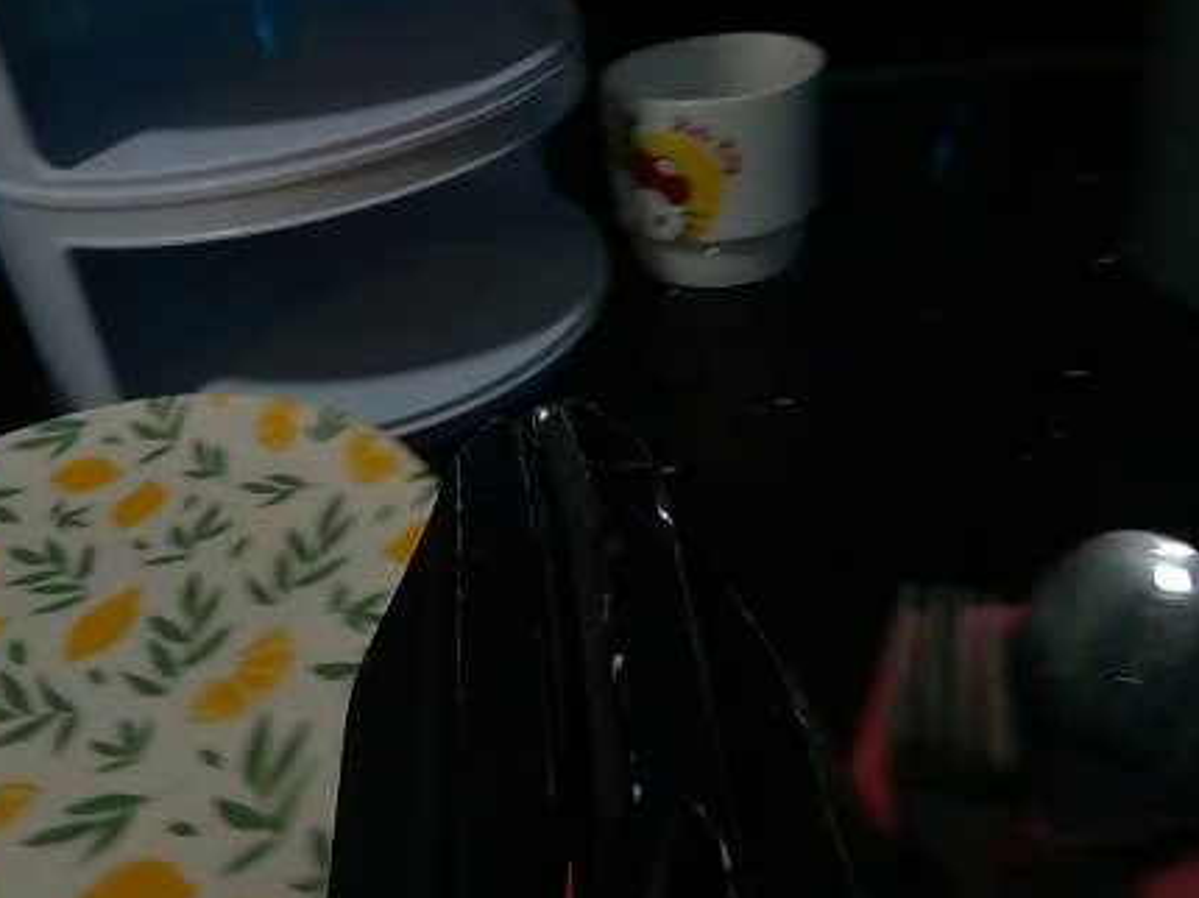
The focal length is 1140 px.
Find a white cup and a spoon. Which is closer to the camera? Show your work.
White cup: pixel (715, 110), depth ≈ 41.3 cm
Spoon: pixel (1130, 695), depth ≈ 22.6 cm
Depths: 22.6 < 41.3
Answer: spoon
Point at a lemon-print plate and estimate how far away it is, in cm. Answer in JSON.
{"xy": [15, 720], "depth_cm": 22.7}
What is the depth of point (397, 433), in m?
0.380
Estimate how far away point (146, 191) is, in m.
0.342
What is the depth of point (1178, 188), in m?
0.375
